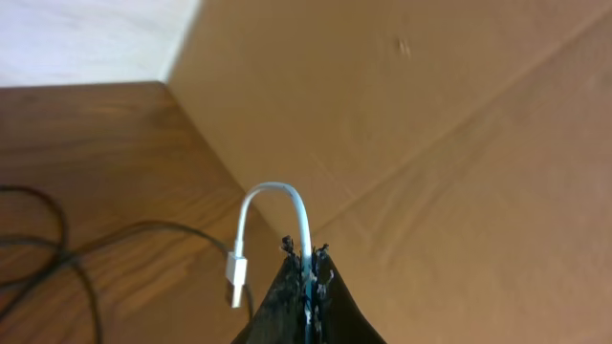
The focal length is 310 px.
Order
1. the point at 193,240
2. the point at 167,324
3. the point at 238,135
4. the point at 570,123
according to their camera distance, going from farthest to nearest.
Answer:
the point at 238,135 → the point at 193,240 → the point at 167,324 → the point at 570,123

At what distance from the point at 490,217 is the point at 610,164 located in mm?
128

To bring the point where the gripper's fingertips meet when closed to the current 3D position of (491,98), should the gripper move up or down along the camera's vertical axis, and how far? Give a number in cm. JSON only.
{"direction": "up", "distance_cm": 11.8}

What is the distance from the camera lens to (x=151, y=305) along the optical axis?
38.5 cm

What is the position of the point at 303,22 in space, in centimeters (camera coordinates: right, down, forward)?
(0.0, -21.2, 44.2)

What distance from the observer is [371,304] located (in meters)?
0.513

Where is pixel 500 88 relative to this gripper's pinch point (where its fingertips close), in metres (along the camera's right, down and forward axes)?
(0.224, -0.128, 0.254)

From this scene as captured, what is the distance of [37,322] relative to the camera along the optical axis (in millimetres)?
314

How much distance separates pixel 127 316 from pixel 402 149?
400mm

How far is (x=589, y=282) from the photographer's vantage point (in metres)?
0.358

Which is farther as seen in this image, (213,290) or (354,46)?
(213,290)

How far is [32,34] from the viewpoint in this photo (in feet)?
1.344

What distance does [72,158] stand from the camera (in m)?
0.439

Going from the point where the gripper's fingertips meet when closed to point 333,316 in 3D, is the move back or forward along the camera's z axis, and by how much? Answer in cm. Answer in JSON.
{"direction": "back", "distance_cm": 3.2}

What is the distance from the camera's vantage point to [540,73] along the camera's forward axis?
329 millimetres

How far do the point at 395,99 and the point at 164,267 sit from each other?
1.261 feet

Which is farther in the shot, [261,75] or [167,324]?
[261,75]

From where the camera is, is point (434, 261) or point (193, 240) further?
point (193, 240)

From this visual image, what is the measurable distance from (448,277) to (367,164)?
0.196 m

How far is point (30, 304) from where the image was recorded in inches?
12.55

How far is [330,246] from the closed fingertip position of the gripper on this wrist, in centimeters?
44.2

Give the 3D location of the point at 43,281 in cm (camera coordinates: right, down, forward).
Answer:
(-28.4, 12.1, 33.6)

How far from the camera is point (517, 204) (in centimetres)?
37.3

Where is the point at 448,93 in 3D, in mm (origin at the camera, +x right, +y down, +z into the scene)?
(176, -94, 375)

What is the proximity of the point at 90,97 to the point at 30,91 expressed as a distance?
77 millimetres

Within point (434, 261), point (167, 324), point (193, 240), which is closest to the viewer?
point (167, 324)

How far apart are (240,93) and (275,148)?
0.115m
